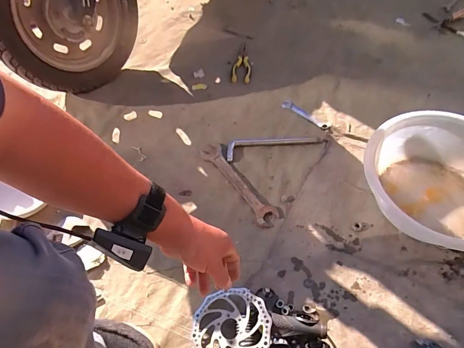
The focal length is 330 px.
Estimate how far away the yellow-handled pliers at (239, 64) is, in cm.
100.6
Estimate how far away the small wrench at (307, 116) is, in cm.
91.3
